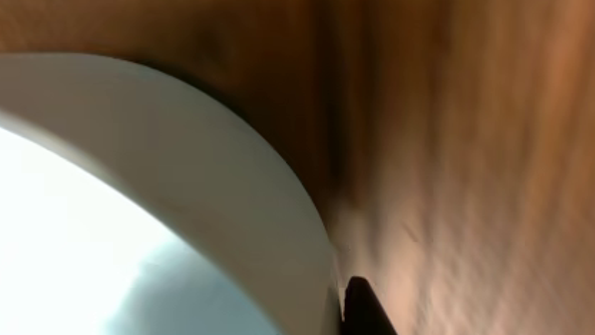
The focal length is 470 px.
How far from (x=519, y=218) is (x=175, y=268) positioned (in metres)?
0.077

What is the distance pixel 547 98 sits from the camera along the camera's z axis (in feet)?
0.284

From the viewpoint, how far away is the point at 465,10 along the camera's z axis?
80mm

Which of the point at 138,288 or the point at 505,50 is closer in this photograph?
the point at 505,50

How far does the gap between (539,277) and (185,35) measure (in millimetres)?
97

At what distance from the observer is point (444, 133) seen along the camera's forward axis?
9.4 cm

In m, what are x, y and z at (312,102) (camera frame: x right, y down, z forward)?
(0.003, -0.013, 0.095)

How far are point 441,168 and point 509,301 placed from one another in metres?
0.043

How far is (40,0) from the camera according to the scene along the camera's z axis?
0.093 meters

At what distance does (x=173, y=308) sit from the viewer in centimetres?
10.9

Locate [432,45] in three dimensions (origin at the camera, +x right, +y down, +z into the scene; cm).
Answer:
(2.6, -2.3, 8.5)

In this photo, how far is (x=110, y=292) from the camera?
0.362 feet

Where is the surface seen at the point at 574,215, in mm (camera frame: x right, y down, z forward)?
(62, 11, 99)

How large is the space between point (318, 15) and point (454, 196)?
49mm

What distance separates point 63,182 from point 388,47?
0.234 ft

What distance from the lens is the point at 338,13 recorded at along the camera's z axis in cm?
8.5

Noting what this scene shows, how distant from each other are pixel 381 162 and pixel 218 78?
0.126ft

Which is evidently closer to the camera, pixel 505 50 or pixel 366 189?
pixel 505 50

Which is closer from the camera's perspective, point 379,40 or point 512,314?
point 379,40

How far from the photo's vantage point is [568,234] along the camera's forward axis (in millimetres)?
101

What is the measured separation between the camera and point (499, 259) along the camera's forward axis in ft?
0.352
